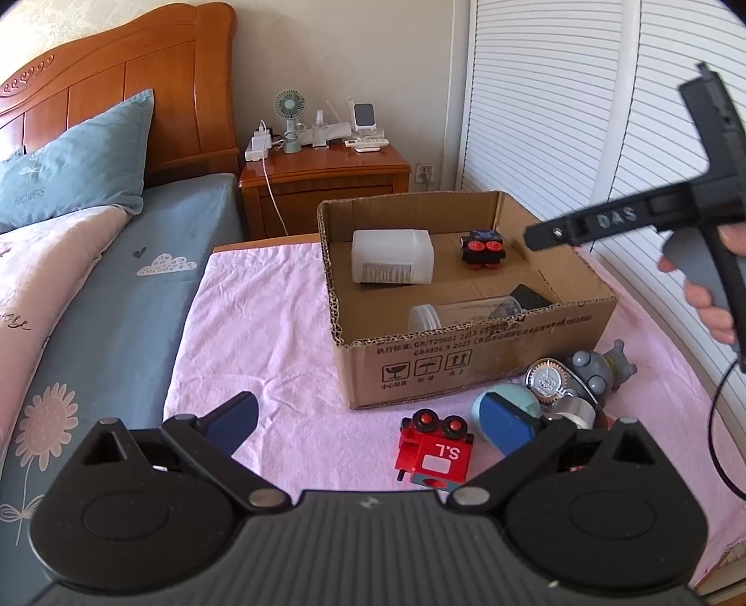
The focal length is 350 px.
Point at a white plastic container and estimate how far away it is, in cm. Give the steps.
Location: (393, 257)
Edge pixels: (351, 257), (434, 257)
Size in pixels = 434 - 351 = 83 px
Actual size: about 8.3 cm
Distance = focal length * actual size / size in pixels = 350 * 8.3 / 83 = 35.0 cm
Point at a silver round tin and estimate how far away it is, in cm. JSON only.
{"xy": [576, 410], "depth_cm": 21.6}
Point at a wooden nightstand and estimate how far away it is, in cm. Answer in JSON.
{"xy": [327, 187], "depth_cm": 89.9}
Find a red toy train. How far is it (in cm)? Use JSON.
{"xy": [436, 455], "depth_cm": 21.3}
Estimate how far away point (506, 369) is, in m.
0.274
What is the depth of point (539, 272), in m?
0.378
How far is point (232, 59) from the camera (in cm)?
87.6
